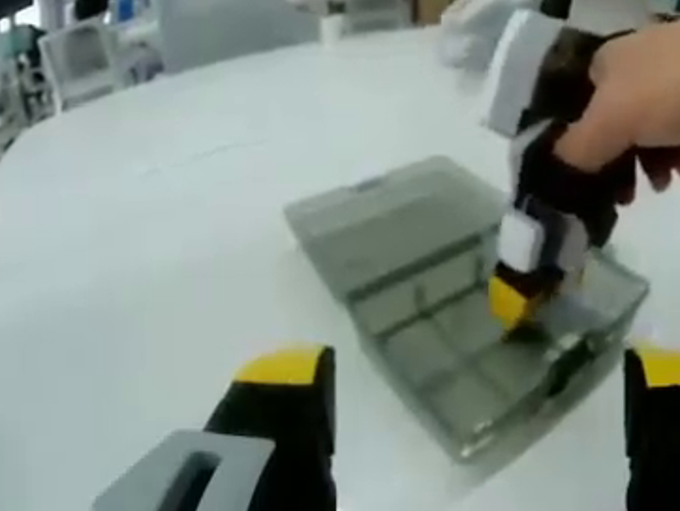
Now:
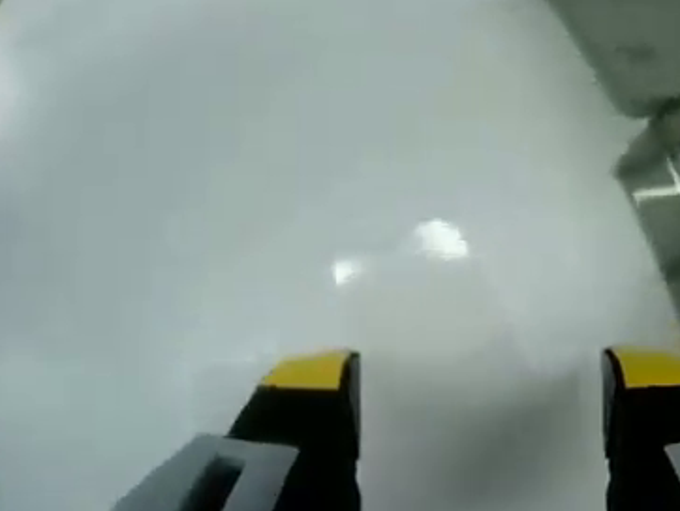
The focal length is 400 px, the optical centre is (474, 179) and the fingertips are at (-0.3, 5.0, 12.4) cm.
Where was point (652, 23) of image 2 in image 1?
[383, 239]
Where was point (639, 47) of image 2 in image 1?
[361, 259]
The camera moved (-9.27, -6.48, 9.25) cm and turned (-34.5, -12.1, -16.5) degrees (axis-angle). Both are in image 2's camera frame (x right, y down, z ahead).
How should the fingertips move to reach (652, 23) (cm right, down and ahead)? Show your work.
Same point in image 1: (383, 239)
Lens distortion: too large to triangulate
Estimated depth ~ 19.7 cm
Right of the camera ~ 10.0 cm
Down from the camera ~ -8.8 cm
From the fingertips = (right, down, depth) - fingertips = (10.0, -8.8, 19.7) - (-0.3, 5.0, 12.4) = (10.3, -13.8, 7.3) cm
Between the fingers? no
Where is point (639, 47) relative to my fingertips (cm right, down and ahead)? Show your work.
Same point in image 1: (361, 259)
Lens distortion: too large to triangulate
Estimated depth ~ 17.6 cm
Right of the camera ~ 8.0 cm
Down from the camera ~ -6.4 cm
From the fingertips = (right, down, depth) - fingertips = (8.0, -6.4, 17.6) - (-0.3, 5.0, 12.4) = (8.3, -11.4, 5.2) cm
Between the fingers? no
